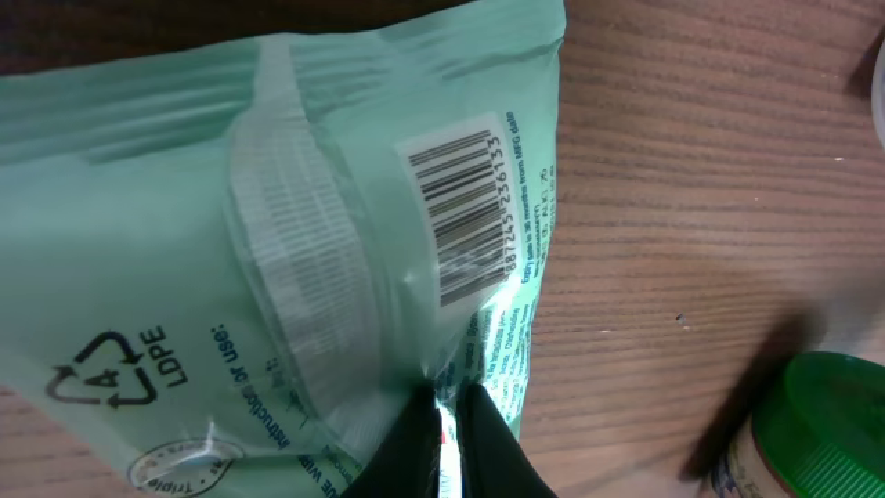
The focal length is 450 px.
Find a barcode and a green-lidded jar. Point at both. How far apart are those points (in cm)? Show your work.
Barcode: at (457, 158), depth ≈ 7.4 cm
Green-lidded jar: at (806, 451), depth ≈ 13.9 cm
Offset across the image ≈ 13.6 cm
Depth offset = 13.9 - 7.4 = 6.5 cm
Straight-line distance = √(offset across the image² + depth offset²) = √(13.6² + 6.5²) = 15.1 cm
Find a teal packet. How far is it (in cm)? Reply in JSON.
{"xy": [278, 191], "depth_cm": 6.8}
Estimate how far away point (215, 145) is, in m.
0.065
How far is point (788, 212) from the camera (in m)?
0.121
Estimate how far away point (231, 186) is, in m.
0.066
